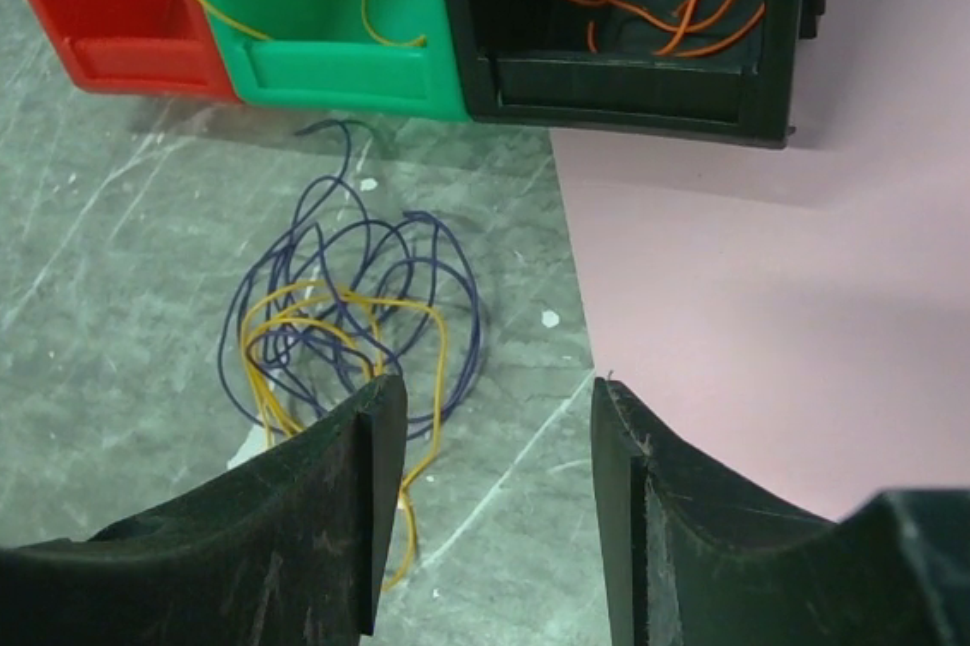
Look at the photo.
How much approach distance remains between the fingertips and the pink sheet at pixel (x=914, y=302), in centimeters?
About 7.7 cm.
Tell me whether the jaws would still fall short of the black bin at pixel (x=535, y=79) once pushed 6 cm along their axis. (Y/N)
Y.
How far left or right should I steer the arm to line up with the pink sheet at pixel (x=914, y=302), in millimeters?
Right by 134 mm.
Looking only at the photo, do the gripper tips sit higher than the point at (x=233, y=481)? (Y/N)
Y.
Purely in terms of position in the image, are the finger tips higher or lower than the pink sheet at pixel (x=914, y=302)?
Lower.
